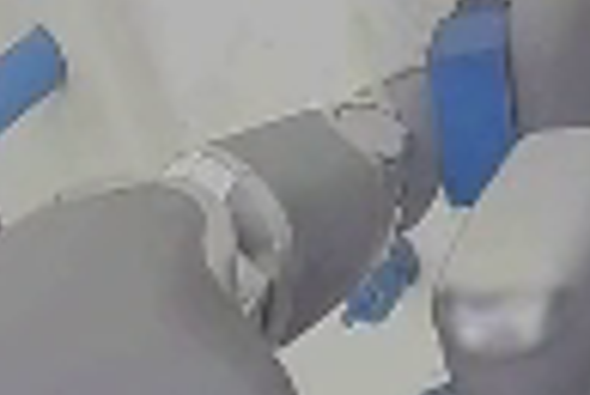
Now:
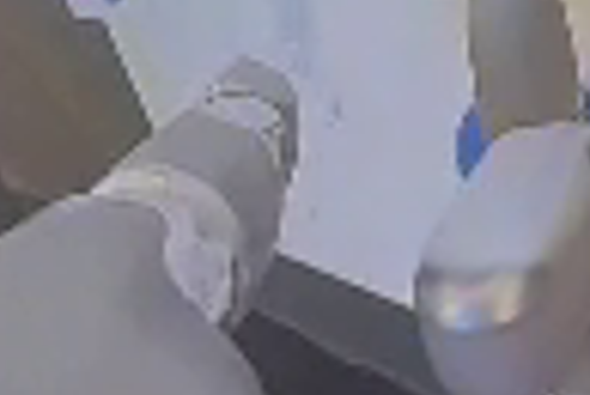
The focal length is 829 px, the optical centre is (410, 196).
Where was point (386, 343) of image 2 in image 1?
out of view
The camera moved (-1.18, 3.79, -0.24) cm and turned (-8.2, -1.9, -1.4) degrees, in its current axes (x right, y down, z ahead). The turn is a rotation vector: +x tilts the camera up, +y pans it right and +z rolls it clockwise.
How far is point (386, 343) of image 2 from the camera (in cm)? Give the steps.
Same point in image 1: out of view, so can't triangulate
Depth by eye ≈ 36.9 cm
